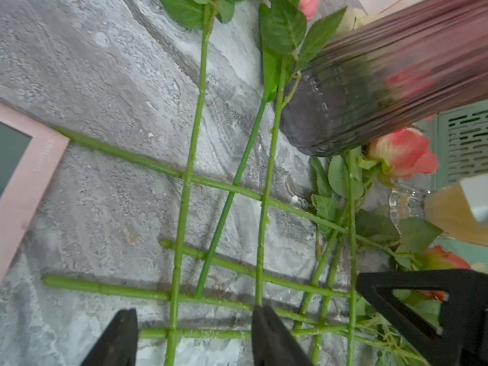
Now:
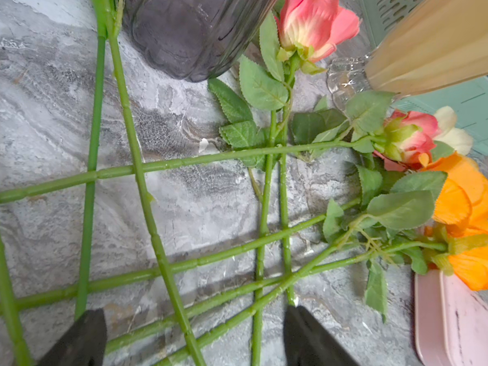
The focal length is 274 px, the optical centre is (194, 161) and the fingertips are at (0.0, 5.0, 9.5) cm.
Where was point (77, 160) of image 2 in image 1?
[223, 172]
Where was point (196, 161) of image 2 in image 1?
[288, 209]
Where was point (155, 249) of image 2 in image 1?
[258, 259]
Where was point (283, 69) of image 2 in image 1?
[362, 172]
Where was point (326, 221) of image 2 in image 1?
[358, 303]
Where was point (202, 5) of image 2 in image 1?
[326, 104]
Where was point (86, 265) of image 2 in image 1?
[214, 244]
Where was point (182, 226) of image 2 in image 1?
[266, 250]
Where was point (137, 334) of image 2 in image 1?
[223, 305]
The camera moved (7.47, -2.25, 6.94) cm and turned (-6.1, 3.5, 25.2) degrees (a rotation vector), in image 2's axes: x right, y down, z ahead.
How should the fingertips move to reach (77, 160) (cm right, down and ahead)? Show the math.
Match in image 1: (223, 172)
Lens distortion: small
Corrected for the turn = (223, 172) rotated by (6.1, -3.5, -25.2) degrees = (202, 134)
Shift in x = 202 - 77 = 125 px
Pixels from centre = 202 - 194 = 8 px
Depth = (focal length * move right - pixels from centre * move ahead) / shift = (274 * 7.47 - 8 * 6.94) / 125 = (2046.78 - 55.52) / 125 = 1991.26 / 125 = 15.9 cm
Right of the camera = (x - centre x) * depth / focal length = (77 - 194) * 15.9 / 274 = -6.8 cm
Down from the camera = (y - centre y) * depth / focal length = (160 - 161) * 15.9 / 274 = -0.1 cm
From the fingertips = (right, down, depth) - fingertips = (-6.8, -0.1, 15.9) - (0.0, 5.0, 9.5) = (-6.8, -5.1, 6.4) cm
Between the fingers? no
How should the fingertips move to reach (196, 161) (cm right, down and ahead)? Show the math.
Match in image 1: (288, 209)
Lens distortion: small
Corrected for the turn = (288, 209) rotated by (6.1, -3.5, -25.2) degrees = (275, 140)
Shift in x = 275 - 196 = 79 px
Pixels from centre = 275 - 194 = 81 px
Depth = (focal length * move right - pixels from centre * move ahead) / shift = (274 * 7.47 - 81 * 6.94) / 79 = (2046.78 - 562.14) / 79 = 1484.64 / 79 = 18.8 cm
Right of the camera = (x - centre x) * depth / focal length = (196 - 194) * 18.8 / 274 = 0.1 cm
Down from the camera = (y - centre y) * depth / focal length = (161 - 161) * 18.8 / 274 = 0.0 cm
From the fingertips = (right, down, depth) - fingertips = (0.1, 0.0, 18.8) - (0.0, 5.0, 9.5) = (0.1, -5.0, 9.3) cm
Between the fingers? no
